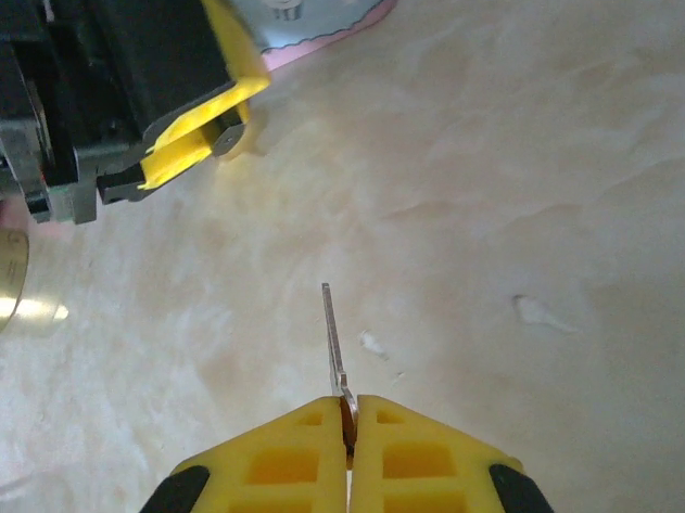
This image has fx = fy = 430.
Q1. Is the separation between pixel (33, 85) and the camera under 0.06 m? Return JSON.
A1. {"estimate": false}

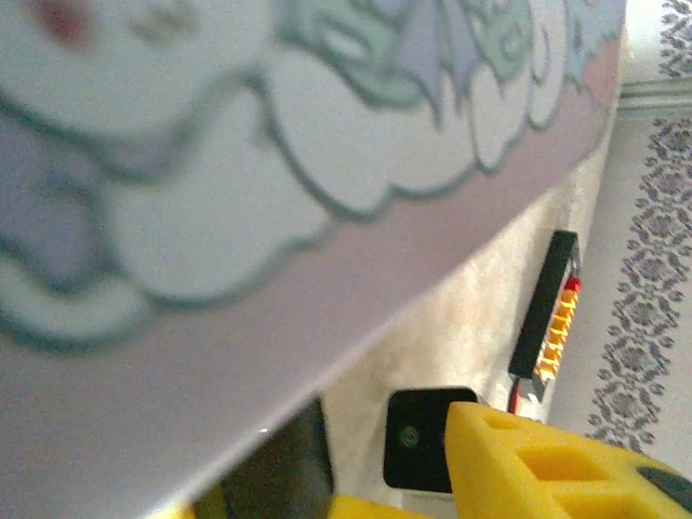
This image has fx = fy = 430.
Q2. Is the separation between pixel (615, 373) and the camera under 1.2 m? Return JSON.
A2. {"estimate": true}

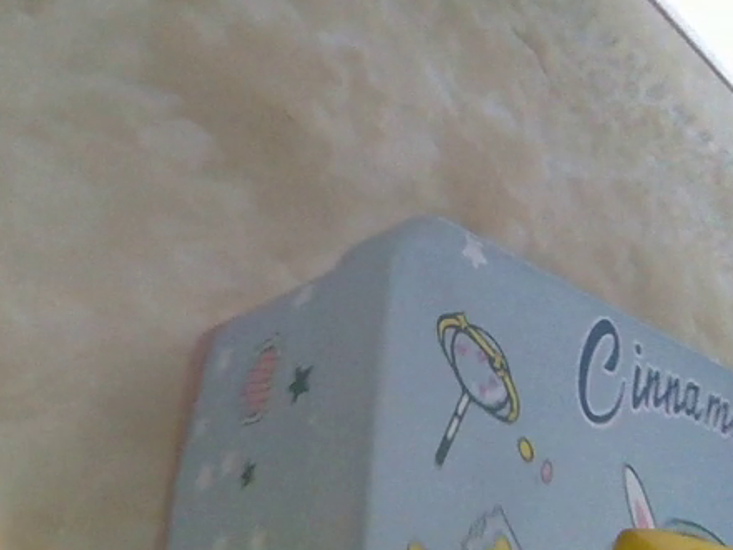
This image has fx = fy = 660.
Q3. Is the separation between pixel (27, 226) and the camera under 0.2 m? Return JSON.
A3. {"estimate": true}

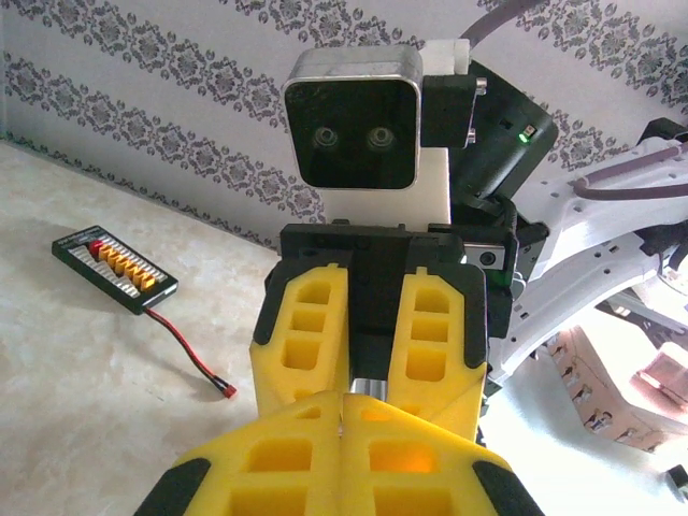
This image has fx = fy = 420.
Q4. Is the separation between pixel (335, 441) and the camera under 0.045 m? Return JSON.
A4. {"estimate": false}

